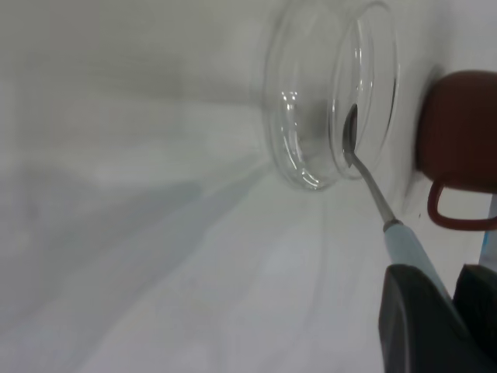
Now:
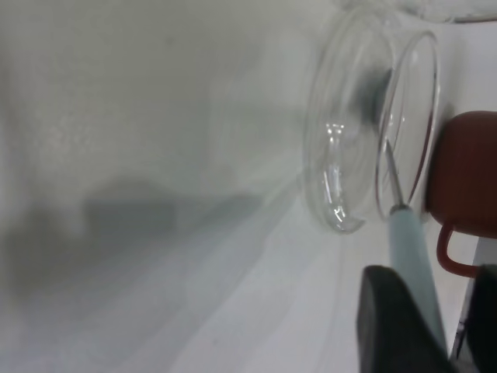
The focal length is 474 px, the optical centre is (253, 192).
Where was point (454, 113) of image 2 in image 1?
[444, 72]
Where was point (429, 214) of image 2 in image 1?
[421, 173]
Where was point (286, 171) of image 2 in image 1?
[239, 138]
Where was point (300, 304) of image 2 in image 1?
[271, 258]
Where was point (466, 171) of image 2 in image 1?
[451, 129]
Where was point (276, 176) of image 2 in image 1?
[228, 143]
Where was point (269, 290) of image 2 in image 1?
[233, 245]
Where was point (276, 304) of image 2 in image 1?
[242, 257]
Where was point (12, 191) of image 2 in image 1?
out of view
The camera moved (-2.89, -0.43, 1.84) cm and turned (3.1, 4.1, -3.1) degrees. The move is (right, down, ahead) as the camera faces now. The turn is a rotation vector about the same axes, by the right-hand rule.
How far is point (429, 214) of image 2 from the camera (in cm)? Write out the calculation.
Match in image 1: (421, 173)
Lens distortion: small
Without the rotation = (421, 173) rotated by (-3.1, -4.1, 3.1) degrees = (384, 207)
Disparity in x = 384 - 429 = -45 px
Pixels from centre = 384 - 253 = 131 px
Depth = (focal length · move right - pixels from centre · move ahead) / disparity = (474 · (-2.89) - 131 · 1.84) / (-45) = (-1369.86 - 241.04) / (-45) = -1610.9 / (-45) = 35.8 cm
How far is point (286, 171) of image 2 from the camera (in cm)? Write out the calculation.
Match in image 1: (239, 138)
Lens distortion: small
Without the rotation = (239, 138) rotated by (-3.1, -4.1, 3.1) degrees = (207, 162)
Disparity in x = 207 - 286 = -79 px
Pixels from centre = 207 - 253 = -46 px
Depth = (focal length · move right - pixels from centre · move ahead) / disparity = (474 · (-2.89) - (-46) · 1.84) / (-79) = (-1369.86 - (-84.64)) / (-79) = -1285.22 / (-79) = 16.3 cm
